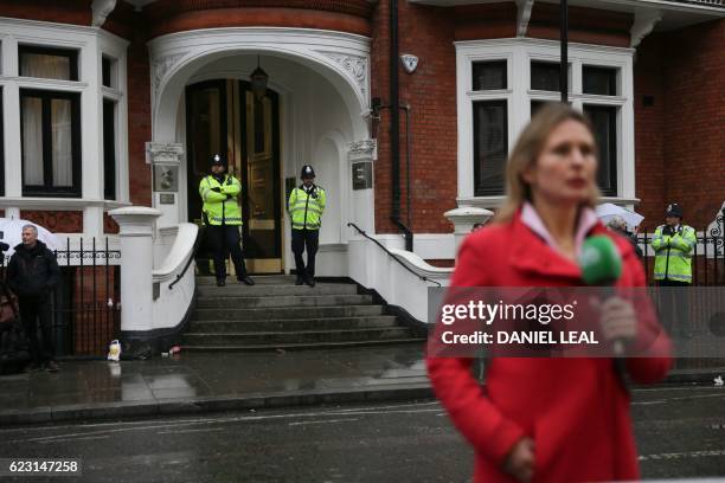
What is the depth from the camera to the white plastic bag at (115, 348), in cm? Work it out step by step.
Opposite edges: (116, 339), (113, 361)
Actual size across the view ≈ 29.3 cm
Size in pixels = sqrt((116 - 113)^2 + (361 - 339)^2) = 22 px
Focal length ≈ 940 px
Distance = focal length * actual size / size in pixels = 940 * 29.3 / 22 = 1251.9 cm
